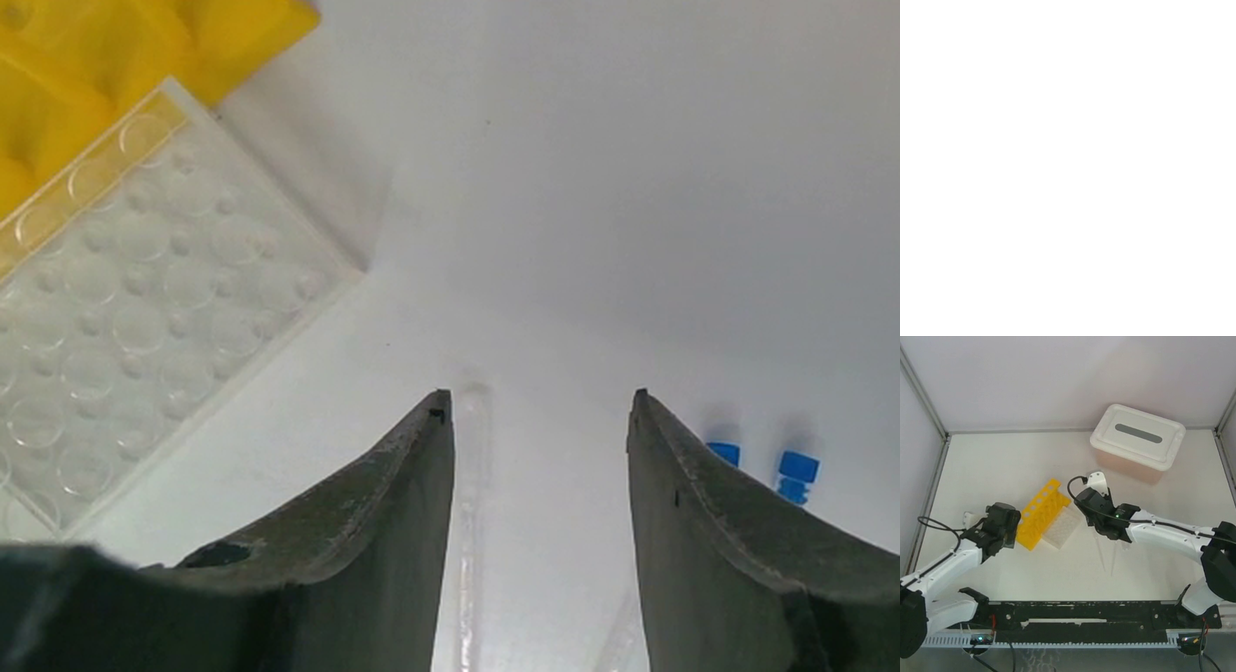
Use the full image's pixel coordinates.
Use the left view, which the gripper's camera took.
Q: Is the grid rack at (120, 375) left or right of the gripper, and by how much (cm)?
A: left: 13.6 centimetres
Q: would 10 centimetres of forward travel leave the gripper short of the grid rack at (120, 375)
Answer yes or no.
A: no
